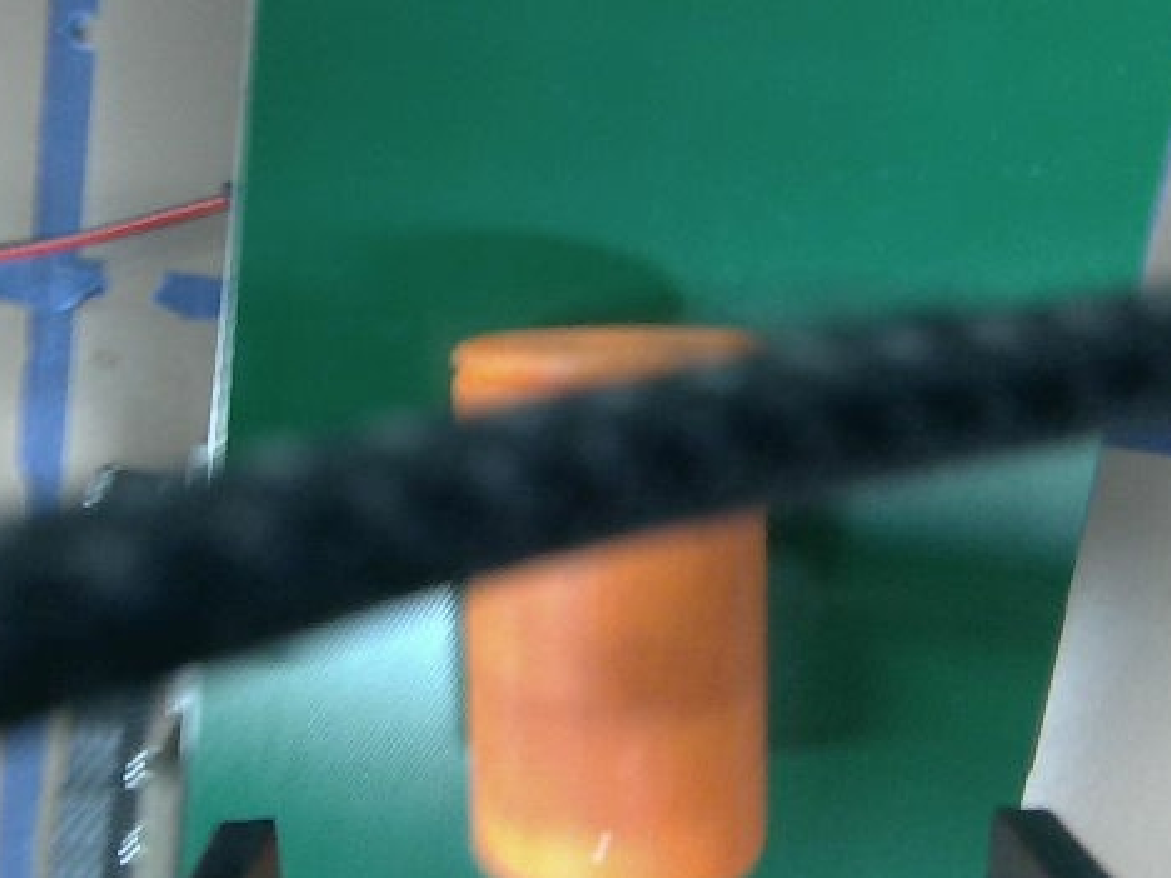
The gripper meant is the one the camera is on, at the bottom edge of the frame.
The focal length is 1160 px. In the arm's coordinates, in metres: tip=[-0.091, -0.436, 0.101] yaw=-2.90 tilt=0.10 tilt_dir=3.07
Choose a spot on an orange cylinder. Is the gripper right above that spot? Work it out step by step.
Orange cylinder: at (619, 651)
Spot straight below the gripper: (613, 807)
Offset right in the image ≈ 0.001 m
Offset up in the image ≈ 0.024 m
Image right, in the arm's axes = (cos(yaw), sin(yaw)) = (cos(-2.90), sin(-2.90)) = (-0.971, -0.239)
Image up, in the arm's axes = (-sin(yaw), cos(yaw)) = (0.239, -0.971)
Move = offset right × image right + offset up × image up = 0.001 × (-0.971, -0.239) + 0.024 × (0.239, -0.971) = (0.005, -0.024) m
Target = tip + move = (-0.091, -0.436) + (0.005, -0.024) = (-0.086, -0.460) m
Length of the move = √(0.005² + (-0.024)²) = 0.025 m
Lined up (within 0.02 m)? 0.025 ≥ 0.02, so no
